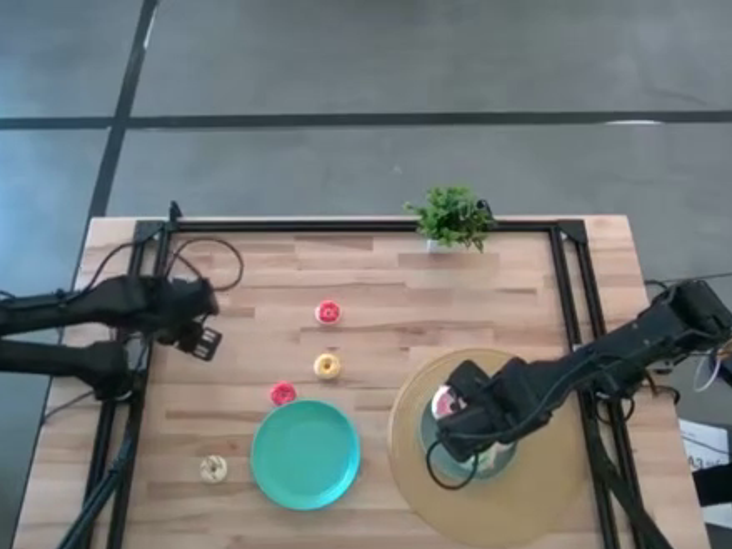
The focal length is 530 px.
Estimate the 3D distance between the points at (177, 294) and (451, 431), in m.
0.461
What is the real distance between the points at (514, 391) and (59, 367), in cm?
68.9
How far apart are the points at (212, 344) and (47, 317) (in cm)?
28.1
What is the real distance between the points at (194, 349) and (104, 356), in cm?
14.8
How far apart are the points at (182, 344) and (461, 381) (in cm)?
50.1
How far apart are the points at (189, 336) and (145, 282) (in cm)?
17.1
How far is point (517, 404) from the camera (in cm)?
66.4
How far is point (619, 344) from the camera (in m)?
0.645
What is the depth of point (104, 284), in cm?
77.2
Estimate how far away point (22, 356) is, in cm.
79.5
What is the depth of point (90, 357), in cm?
89.5
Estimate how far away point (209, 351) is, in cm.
93.6
